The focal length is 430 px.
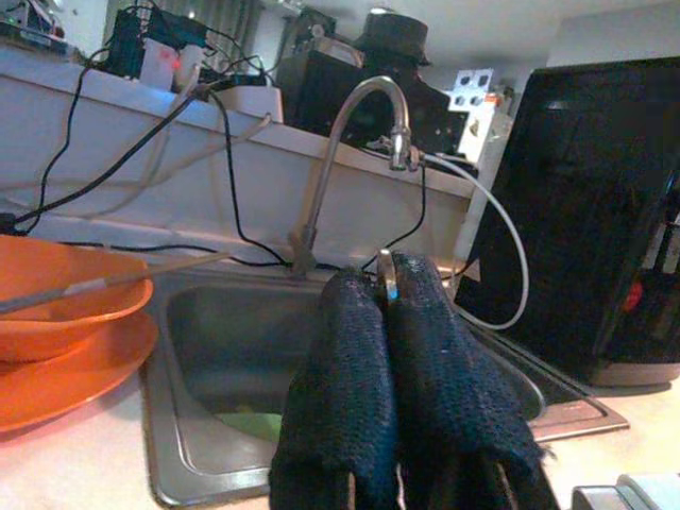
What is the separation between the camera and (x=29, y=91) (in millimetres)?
512

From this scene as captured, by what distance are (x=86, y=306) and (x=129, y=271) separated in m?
0.048

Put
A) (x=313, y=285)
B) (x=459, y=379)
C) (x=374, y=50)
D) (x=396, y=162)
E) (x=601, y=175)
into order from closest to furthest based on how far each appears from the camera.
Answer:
(x=459, y=379), (x=396, y=162), (x=601, y=175), (x=313, y=285), (x=374, y=50)

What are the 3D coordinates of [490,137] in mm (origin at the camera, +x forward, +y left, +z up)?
(770, -262, 217)

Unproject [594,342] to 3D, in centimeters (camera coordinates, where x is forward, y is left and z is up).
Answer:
(60.5, -35.3, -11.9)

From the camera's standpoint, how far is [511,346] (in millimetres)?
696

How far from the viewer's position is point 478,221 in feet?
2.547

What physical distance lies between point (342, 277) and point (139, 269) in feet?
1.235

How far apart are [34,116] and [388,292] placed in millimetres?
613

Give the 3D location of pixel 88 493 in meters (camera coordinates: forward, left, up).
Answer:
(0.242, 0.144, -0.132)

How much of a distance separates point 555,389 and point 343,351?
615mm

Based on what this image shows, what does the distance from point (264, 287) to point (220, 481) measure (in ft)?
1.314

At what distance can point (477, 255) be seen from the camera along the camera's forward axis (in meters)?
0.770

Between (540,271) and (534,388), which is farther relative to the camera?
(540,271)

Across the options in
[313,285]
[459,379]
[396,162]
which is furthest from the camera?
[313,285]

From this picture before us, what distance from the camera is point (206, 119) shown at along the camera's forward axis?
0.600 m

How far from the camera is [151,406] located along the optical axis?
316 millimetres

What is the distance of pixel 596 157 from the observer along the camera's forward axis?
1.996 ft

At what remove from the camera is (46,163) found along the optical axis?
1.772 feet

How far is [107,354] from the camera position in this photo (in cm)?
35.7

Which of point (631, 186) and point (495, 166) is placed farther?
point (495, 166)

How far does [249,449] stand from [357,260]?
554mm

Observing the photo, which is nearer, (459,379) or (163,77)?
(459,379)
